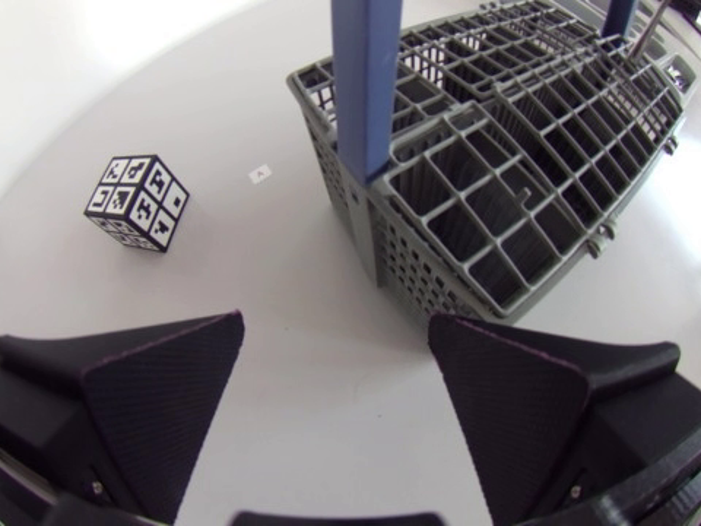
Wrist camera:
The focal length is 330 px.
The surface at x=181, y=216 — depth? I'd say 26.4 centimetres.
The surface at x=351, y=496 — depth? I'd say 17.1 centimetres.
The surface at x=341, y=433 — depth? I'd say 18.8 centimetres.
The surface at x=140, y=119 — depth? I'd say 33.9 centimetres.
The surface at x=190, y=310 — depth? I'd say 23.0 centimetres.
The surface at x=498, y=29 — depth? I'd say 14.7 centimetres.
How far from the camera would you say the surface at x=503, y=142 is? It's about 11.9 centimetres away.
